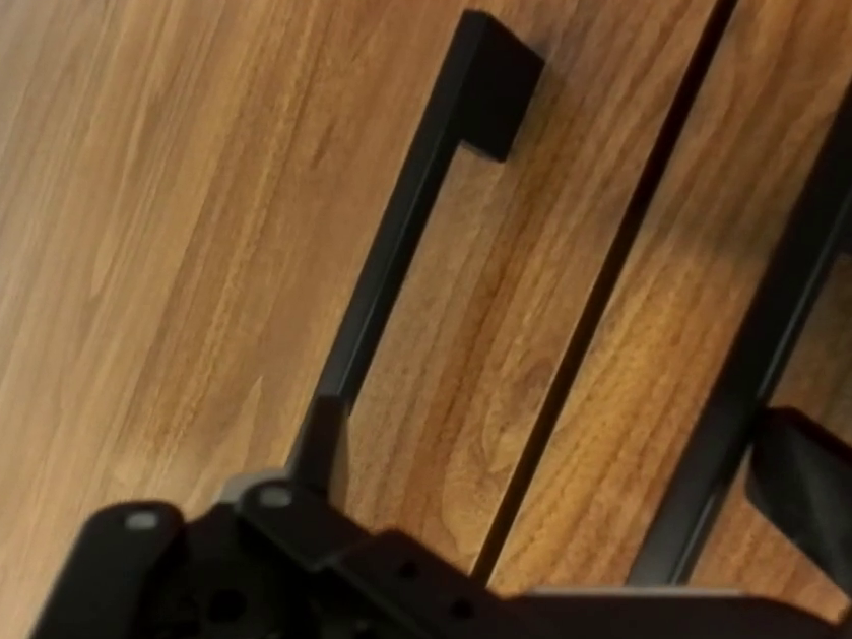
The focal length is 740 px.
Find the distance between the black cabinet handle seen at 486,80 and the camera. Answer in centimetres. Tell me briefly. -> The distance from the camera to the black cabinet handle seen at 486,80 is 21.3cm.
